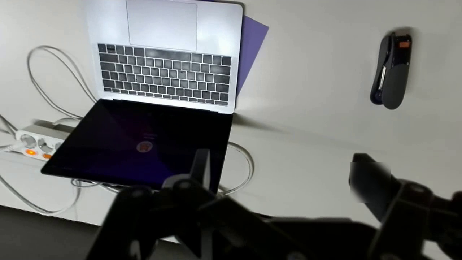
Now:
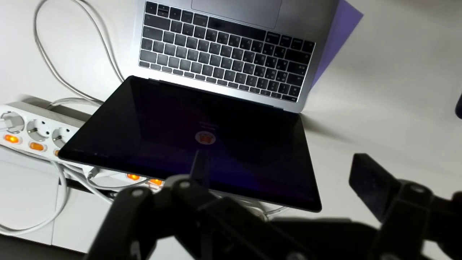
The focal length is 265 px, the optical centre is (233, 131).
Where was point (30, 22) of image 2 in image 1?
[26, 69]
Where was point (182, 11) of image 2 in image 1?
[124, 47]
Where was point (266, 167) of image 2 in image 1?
[184, 166]
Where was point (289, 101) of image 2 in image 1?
[222, 105]
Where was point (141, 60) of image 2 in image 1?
[104, 86]
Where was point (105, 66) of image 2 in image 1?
[82, 93]
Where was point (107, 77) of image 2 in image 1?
[85, 102]
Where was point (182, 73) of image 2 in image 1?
[136, 93]
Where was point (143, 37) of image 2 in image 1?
[101, 70]
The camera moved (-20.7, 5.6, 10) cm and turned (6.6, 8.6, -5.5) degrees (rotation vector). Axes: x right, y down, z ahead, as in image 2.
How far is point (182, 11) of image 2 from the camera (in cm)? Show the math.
In image 1: (124, 47)
Lens distortion: small
With the camera's turn undone = (124, 47) rotated by (-6.6, -8.6, 5.5) degrees = (86, 62)
Disparity in x = 86 - 182 = -96 px
Pixels from centre = 86 - 233 = -147 px
Depth = (focal length · move right - pixels from centre · move ahead) / disparity = (265 · (-20.7) - (-147) · 10) / (-96) = (-5485.5 - (-1470)) / (-96) = -4015.5 / (-96) = 41.8 cm
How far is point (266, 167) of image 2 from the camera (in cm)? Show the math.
In image 1: (184, 166)
Lens distortion: small
With the camera's turn undone = (184, 166) rotated by (-6.6, -8.6, 5.5) degrees = (135, 193)
Disparity in x = 135 - 266 = -131 px
Pixels from centre = 135 - 233 = -98 px
Depth = (focal length · move right - pixels from centre · move ahead) / disparity = (265 · (-20.7) - (-98) · 10) / (-131) = (-5485.5 - (-980)) / (-131) = -4505.5 / (-131) = 34.4 cm
